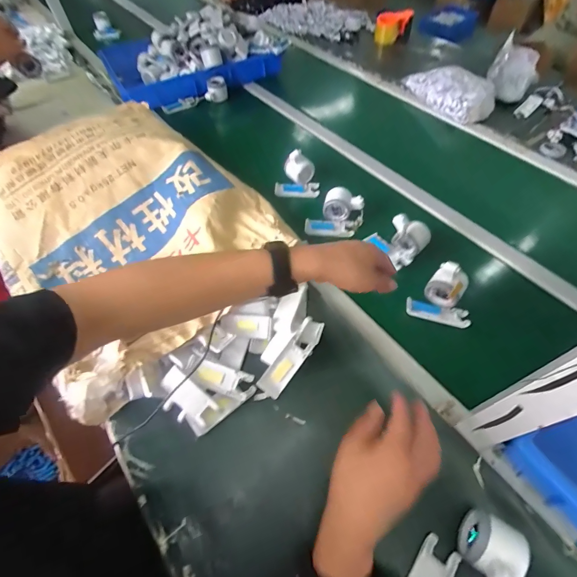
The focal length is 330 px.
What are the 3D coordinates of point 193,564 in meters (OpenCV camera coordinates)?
(-0.118, 0.345, 0.402)

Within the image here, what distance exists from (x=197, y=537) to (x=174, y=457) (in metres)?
0.107

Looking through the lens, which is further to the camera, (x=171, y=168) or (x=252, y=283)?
(x=171, y=168)

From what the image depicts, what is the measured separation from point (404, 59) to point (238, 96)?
77.8 cm

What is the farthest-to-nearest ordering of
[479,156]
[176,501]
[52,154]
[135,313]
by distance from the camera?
[479,156], [52,154], [176,501], [135,313]

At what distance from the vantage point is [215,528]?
42.7 cm

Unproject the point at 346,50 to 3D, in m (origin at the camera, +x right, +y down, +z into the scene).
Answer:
(0.252, -1.033, 1.430)

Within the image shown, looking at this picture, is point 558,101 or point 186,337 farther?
point 558,101

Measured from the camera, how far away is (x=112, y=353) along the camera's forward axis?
53.5cm

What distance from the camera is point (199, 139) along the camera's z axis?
4.062 ft

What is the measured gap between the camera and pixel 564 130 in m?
0.937

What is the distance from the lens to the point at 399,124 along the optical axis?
1139 mm

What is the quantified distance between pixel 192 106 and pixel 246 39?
1.237ft

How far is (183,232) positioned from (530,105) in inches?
45.04

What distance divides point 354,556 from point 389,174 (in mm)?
1063

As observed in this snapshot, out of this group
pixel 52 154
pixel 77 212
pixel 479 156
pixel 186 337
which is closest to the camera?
pixel 186 337

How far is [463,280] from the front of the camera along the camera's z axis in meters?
0.561

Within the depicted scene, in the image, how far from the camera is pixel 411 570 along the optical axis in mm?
379

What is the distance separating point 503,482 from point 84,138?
1.076m

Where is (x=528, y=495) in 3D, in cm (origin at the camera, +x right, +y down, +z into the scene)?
(31.6, 27.3, 42.3)

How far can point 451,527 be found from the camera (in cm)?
40.4

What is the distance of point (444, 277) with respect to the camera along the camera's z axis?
57.0 cm
